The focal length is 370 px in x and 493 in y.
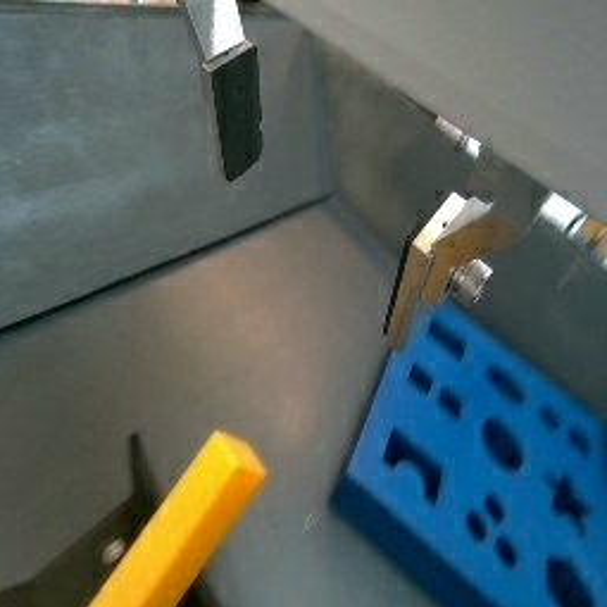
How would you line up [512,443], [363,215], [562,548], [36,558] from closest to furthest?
[36,558] < [562,548] < [512,443] < [363,215]

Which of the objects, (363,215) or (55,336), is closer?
(55,336)

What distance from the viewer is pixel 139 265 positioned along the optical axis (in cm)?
39.5

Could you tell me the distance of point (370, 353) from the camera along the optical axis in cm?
44.5

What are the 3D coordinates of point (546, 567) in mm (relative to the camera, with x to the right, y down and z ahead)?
(212, 173, 325)

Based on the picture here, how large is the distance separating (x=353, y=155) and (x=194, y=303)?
1.027 ft

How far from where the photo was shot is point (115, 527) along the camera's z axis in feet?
0.870

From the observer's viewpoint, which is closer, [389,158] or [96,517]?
[96,517]

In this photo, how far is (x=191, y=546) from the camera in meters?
0.184

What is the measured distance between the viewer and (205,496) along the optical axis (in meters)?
0.179

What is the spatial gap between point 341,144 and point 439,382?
33.2 centimetres

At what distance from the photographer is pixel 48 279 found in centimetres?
34.1

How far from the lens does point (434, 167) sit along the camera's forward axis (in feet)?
1.664

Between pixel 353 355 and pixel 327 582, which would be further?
pixel 353 355

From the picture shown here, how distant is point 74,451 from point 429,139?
1.597 ft

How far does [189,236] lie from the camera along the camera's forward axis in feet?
1.425

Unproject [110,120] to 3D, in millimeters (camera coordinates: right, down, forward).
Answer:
(-201, -144, 380)

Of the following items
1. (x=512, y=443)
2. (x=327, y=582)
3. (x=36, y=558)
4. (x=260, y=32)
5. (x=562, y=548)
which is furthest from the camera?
(x=260, y=32)

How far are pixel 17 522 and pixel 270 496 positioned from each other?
185 mm

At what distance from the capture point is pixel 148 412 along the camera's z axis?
32.6 cm

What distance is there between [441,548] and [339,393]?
150mm

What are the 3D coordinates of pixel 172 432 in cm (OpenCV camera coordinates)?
(-11.5, 8.5, 32.3)

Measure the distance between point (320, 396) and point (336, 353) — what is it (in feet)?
0.174
